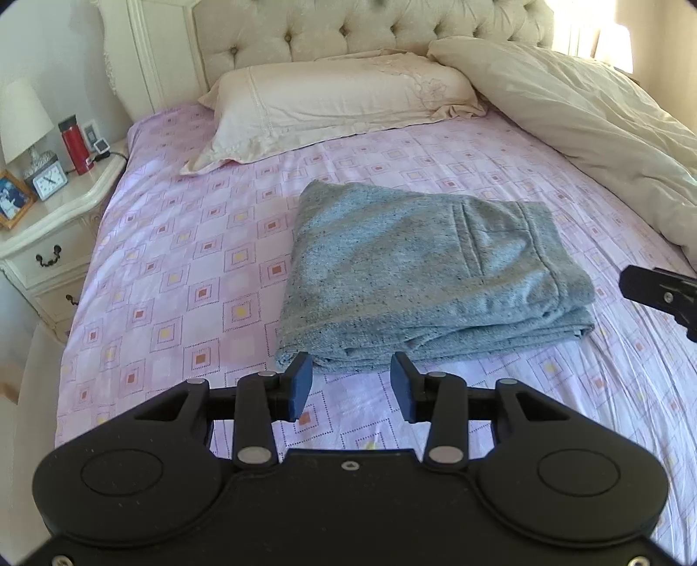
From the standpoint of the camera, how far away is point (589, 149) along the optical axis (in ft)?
1.46

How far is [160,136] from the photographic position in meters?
0.68

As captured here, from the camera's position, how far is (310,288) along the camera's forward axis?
273mm

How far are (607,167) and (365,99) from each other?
488 millimetres

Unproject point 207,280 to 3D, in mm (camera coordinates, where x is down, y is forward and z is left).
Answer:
(-7, 339, 160)

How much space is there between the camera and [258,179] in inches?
18.93

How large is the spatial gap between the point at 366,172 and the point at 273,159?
0.18m

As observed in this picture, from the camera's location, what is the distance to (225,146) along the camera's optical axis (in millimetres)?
532

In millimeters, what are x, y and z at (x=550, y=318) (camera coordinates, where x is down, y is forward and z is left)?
(27, 236, -166)

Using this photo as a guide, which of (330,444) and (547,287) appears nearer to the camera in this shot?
(330,444)

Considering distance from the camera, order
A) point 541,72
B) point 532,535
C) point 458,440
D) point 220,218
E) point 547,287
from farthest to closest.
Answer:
point 541,72 → point 220,218 → point 547,287 → point 458,440 → point 532,535

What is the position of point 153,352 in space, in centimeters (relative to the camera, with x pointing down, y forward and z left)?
(6.6, 27.9, 19.9)

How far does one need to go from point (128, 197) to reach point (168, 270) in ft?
0.98

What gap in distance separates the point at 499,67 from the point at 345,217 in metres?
0.58

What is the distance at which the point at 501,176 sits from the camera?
0.45m

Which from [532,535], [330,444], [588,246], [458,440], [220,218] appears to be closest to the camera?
[532,535]

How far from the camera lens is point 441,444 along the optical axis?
0.06m

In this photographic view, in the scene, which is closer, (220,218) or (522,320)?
(522,320)

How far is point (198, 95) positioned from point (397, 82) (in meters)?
0.59

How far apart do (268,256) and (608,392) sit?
373 mm

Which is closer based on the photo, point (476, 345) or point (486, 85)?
point (476, 345)

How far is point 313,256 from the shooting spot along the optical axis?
0.959 ft

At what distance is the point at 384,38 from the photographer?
76.2 centimetres
